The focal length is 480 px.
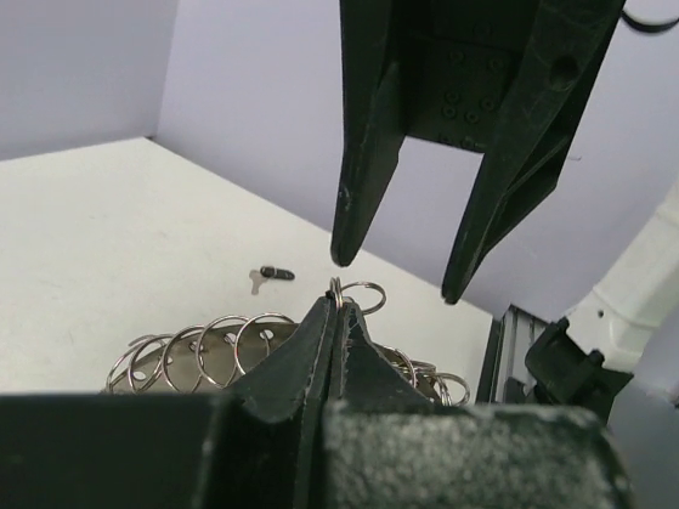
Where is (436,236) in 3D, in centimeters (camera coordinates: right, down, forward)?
(16.3, -3.1, 79.8)

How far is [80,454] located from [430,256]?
0.801 metres

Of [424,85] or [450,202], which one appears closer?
[424,85]

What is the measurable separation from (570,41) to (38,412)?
0.501 feet

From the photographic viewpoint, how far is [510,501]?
0.029 metres

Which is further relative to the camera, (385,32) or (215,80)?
(215,80)

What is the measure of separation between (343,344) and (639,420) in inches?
28.03

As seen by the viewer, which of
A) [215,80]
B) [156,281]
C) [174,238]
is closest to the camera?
[156,281]

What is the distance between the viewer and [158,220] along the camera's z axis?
668 millimetres

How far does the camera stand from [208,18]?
2.696 ft

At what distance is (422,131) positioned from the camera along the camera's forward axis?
21.0 cm

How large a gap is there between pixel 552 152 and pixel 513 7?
0.171 ft

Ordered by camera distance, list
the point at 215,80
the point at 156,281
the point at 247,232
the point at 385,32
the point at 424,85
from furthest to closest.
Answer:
the point at 215,80 > the point at 247,232 > the point at 156,281 > the point at 424,85 > the point at 385,32

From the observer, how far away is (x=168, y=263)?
1.942ft

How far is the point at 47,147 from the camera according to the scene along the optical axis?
0.726 metres

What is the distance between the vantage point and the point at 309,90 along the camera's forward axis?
796 mm

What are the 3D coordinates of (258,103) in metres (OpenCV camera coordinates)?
(-0.142, -0.264, 0.840)

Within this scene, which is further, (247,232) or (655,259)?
(247,232)

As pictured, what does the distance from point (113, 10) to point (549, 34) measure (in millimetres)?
768

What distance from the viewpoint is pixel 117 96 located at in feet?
2.643

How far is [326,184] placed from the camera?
84.2 centimetres

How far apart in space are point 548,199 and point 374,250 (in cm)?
29.8

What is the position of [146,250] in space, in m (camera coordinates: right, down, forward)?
(-0.239, -0.005, 0.598)
